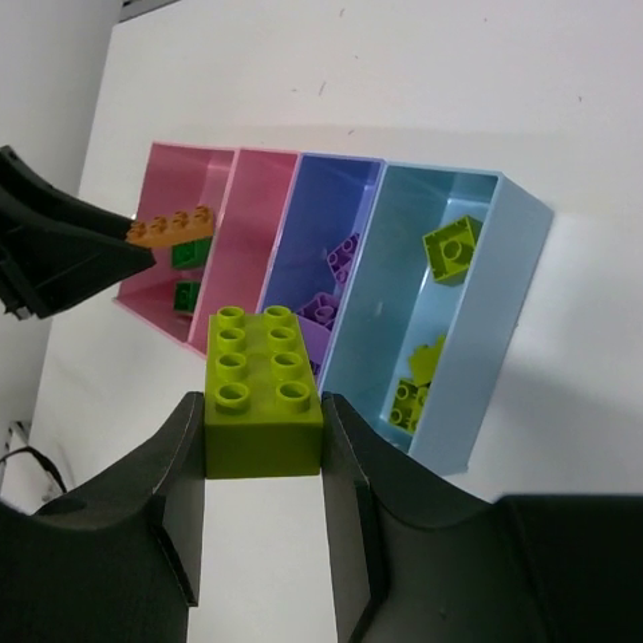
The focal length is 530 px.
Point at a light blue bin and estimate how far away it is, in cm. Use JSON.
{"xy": [395, 311], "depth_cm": 34.6}
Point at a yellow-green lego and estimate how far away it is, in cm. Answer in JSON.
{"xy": [261, 414], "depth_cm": 13.6}
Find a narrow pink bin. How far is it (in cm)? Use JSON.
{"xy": [188, 177], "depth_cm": 55.0}
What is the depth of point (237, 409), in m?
0.135
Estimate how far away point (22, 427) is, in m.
0.967
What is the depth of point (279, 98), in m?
0.496
